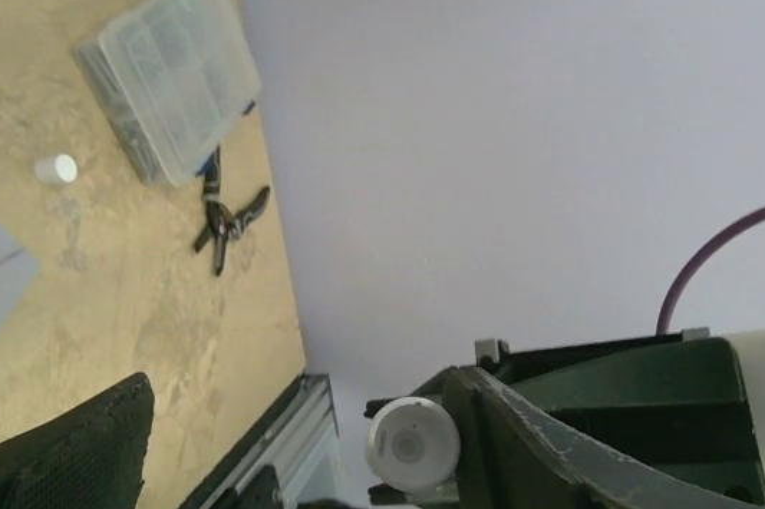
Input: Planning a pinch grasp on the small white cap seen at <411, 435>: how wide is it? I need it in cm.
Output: 2.0
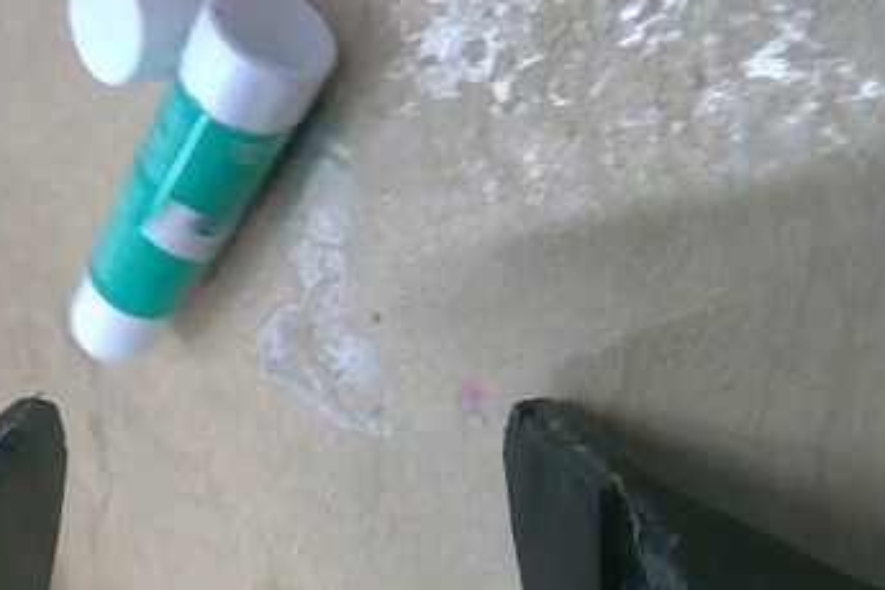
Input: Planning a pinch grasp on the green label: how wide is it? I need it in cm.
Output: 1.8
